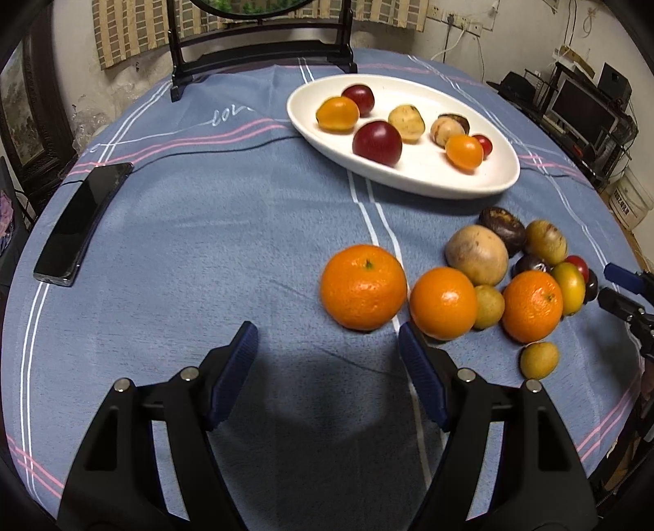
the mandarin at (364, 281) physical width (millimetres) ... 42
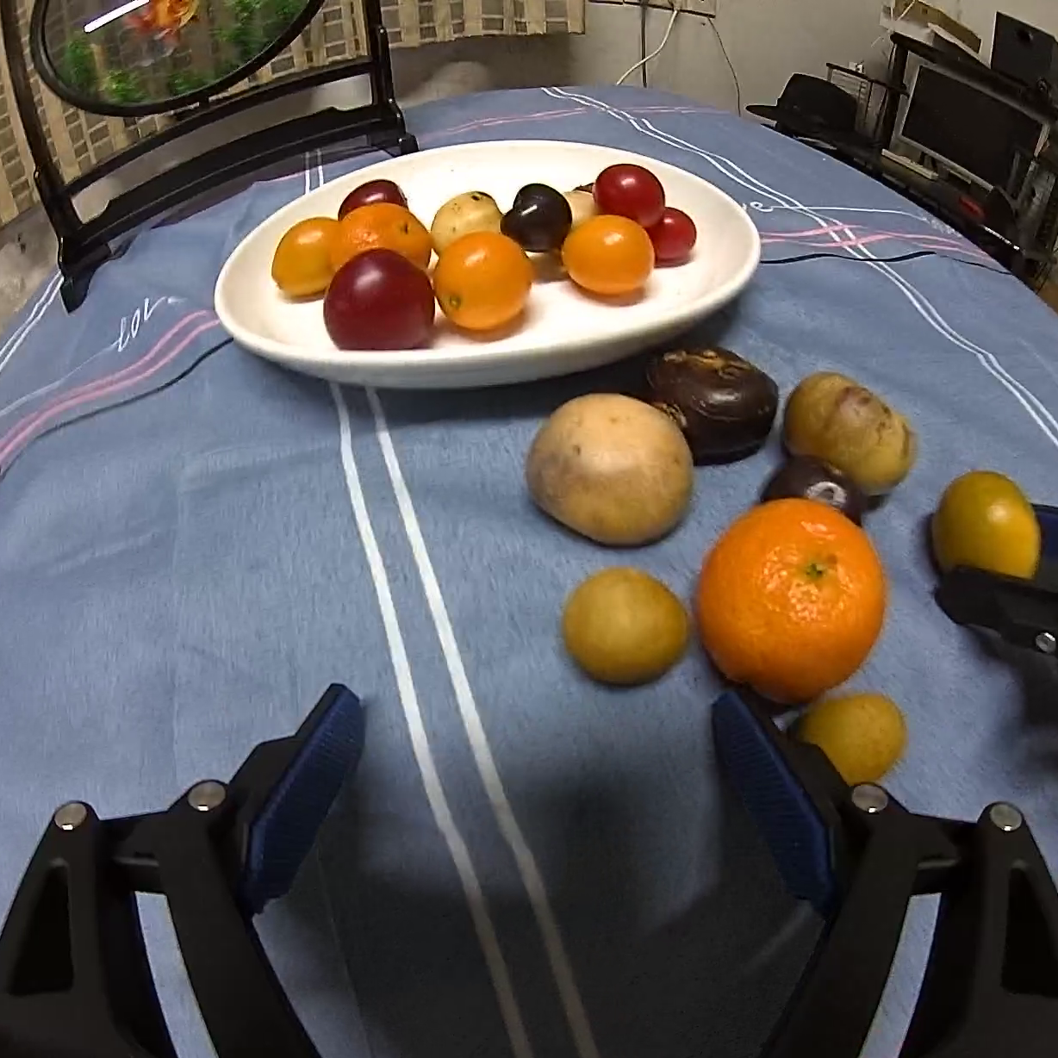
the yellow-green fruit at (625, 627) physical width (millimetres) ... 27
